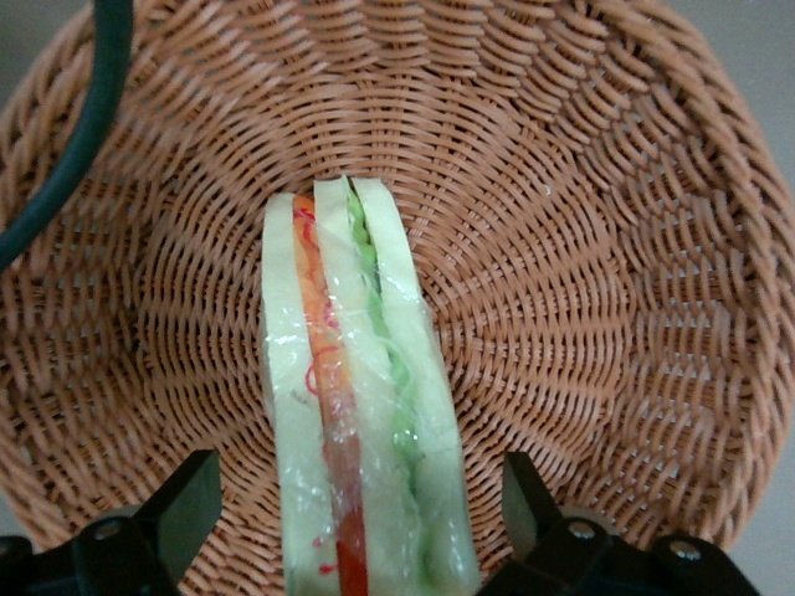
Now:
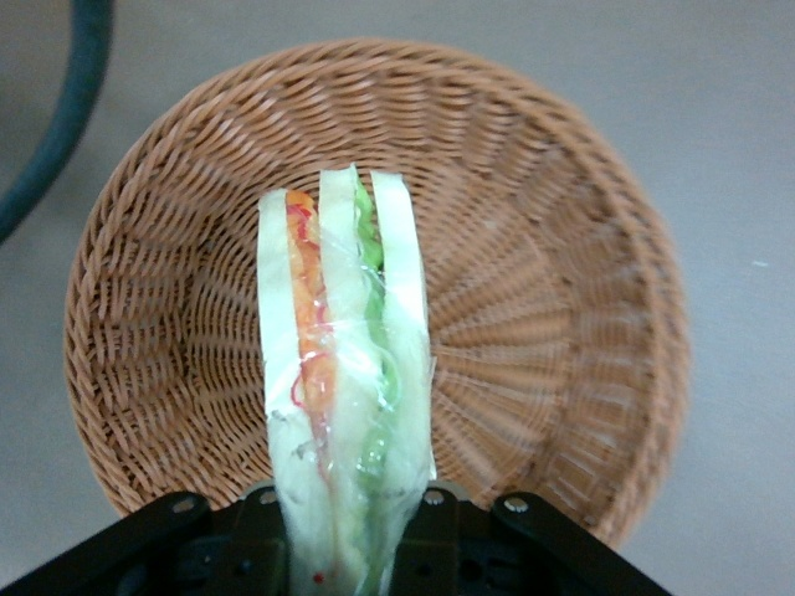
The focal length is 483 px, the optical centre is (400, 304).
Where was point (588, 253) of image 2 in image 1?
[674, 237]
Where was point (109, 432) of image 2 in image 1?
[21, 425]
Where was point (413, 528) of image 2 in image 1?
on the gripper
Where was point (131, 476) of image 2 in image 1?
[48, 484]
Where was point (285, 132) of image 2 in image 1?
[293, 34]
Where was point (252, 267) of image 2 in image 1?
[233, 217]
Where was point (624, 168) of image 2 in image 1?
[754, 124]
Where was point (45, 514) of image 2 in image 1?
out of view
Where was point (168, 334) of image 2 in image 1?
[113, 297]
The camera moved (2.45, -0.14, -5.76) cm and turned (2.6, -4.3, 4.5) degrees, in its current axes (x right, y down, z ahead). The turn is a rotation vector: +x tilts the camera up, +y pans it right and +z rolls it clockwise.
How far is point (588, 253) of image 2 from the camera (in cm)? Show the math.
In image 1: (674, 237)
Lens distortion: small
Without the rotation = (674, 237) rotated by (-2.6, 4.3, -4.5) degrees = (716, 233)
Parallax in x = 716 − 588 = 128 px
Pixels from centre = 716 − 400 = 316 px
Depth = (focal length × move right − pixels from centre × move ahead) ÷ parallax = (483 × 2.45 − 316 × (-5.76)) ÷ 128 = (1183.35 − (-1820.16)) ÷ 128 = 3003.51 ÷ 128 = 23.5 cm
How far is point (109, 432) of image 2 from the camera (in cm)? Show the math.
In image 1: (21, 425)
Lens distortion: small
Without the rotation = (21, 425) rotated by (-2.6, 4.3, -4.5) degrees = (83, 468)
Parallax in y = 468 − 432 = 36 px
Pixels from centre = 468 − 304 = 164 px
Depth = (focal length × move down − pixels from centre × move ahead) ÷ parallax = (483 × (-0.14) − 164 × (-5.76)) ÷ 36 = (-67.62 − (-944.64)) ÷ 36 = 877.02 ÷ 36 = 24.4 cm
